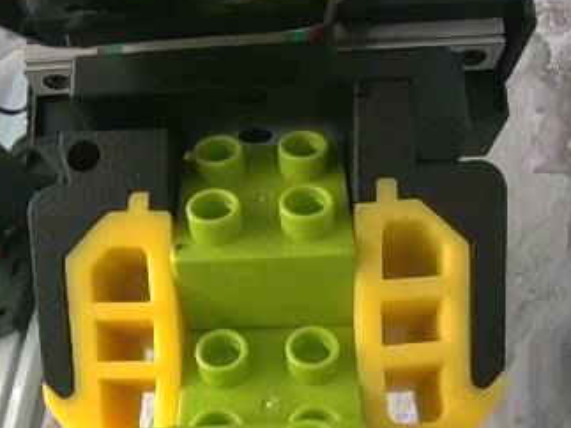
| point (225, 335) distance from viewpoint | 12.1 cm |
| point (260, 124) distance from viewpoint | 13.5 cm |
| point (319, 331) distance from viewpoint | 12.0 cm |
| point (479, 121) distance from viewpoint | 14.5 cm |
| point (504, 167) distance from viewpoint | 27.7 cm |
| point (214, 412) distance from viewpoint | 11.4 cm |
